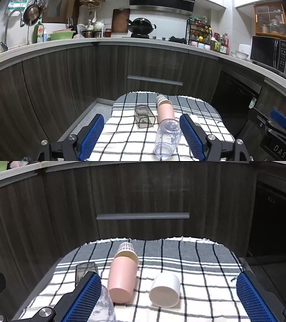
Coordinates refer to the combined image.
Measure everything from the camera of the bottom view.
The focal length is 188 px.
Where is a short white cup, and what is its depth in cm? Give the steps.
Location: (165, 289)
Endpoints: (150, 289), (180, 290)
Apparent size = √((180 − 150)² + (290 − 289)²) = 30 px
True size ≈ 6.5 cm
Depth = focal length × true size ÷ apparent size = 188 × 6.5 ÷ 30 = 40.7 cm
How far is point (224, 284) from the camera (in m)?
0.466
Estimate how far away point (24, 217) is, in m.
0.872
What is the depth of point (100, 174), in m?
1.043
